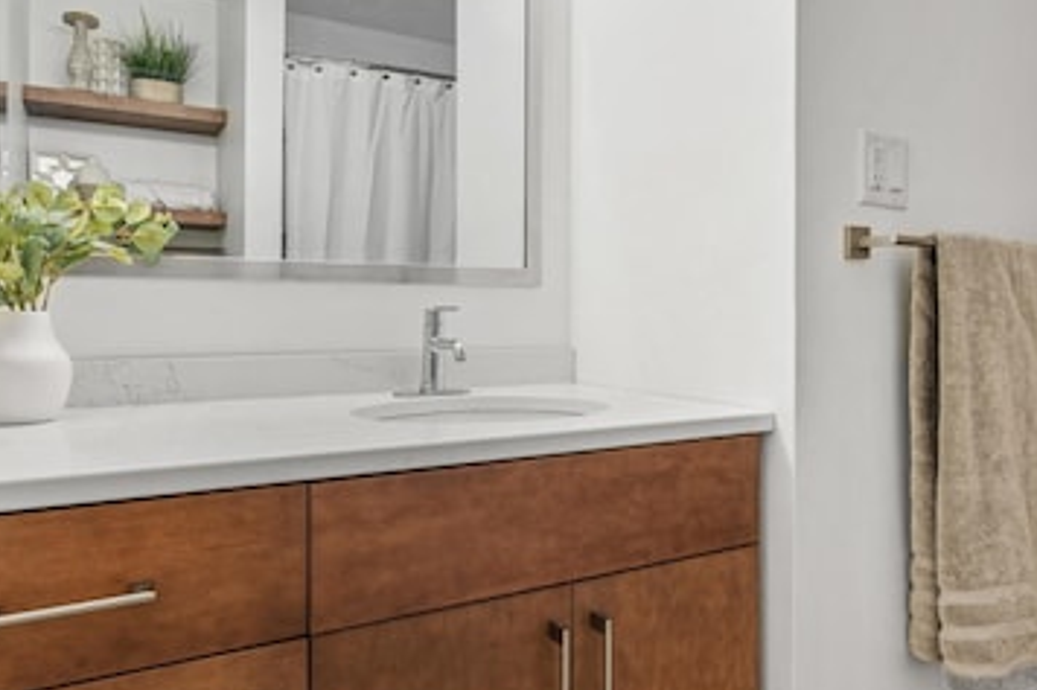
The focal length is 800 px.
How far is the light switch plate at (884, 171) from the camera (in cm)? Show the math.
Opposite edges: (887, 135), (885, 209)
Real size ≈ 12.2 cm
Size in pixels = √((887 − 885)² + (209 − 135)²) = 74 px
Depth = focal length × real size ÷ size in pixels = 800 × 12.2 ÷ 74 = 131.9 cm
